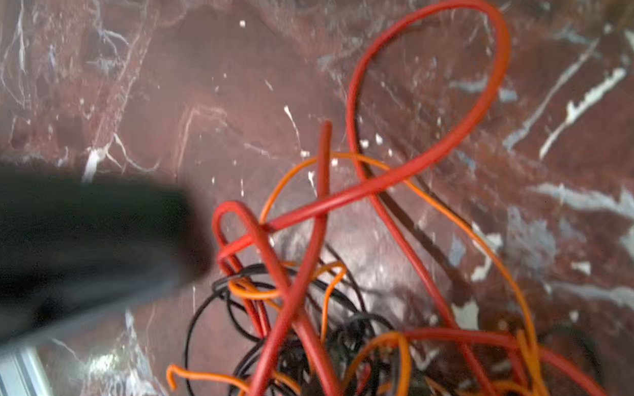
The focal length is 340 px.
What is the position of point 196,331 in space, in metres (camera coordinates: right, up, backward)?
(-0.055, -0.058, -0.180)

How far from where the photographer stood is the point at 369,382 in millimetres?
116

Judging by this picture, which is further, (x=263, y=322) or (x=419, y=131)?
(x=263, y=322)

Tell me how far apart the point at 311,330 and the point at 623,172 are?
0.095m

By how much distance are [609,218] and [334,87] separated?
4.04 inches

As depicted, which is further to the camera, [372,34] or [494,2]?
[372,34]

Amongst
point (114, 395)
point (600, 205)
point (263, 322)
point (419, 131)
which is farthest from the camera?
point (114, 395)

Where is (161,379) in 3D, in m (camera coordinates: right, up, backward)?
(-0.076, -0.084, -0.193)

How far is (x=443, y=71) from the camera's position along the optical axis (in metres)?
0.114

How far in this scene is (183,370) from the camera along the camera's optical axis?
0.183 meters

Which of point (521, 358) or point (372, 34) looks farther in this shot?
point (372, 34)

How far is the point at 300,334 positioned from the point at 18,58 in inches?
12.54

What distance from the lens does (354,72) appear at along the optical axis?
0.132 metres

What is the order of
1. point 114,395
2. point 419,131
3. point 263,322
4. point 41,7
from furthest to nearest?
point 41,7
point 114,395
point 263,322
point 419,131

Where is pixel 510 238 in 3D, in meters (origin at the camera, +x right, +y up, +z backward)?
(0.062, -0.012, -0.105)

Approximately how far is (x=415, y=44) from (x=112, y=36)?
18.9 centimetres

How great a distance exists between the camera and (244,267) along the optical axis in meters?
0.159

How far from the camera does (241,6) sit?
163 mm

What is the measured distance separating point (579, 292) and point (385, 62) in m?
0.096

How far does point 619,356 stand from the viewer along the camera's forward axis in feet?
0.298

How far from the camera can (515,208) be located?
0.340 ft

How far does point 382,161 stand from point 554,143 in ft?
0.188

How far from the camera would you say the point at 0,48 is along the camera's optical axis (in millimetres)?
292
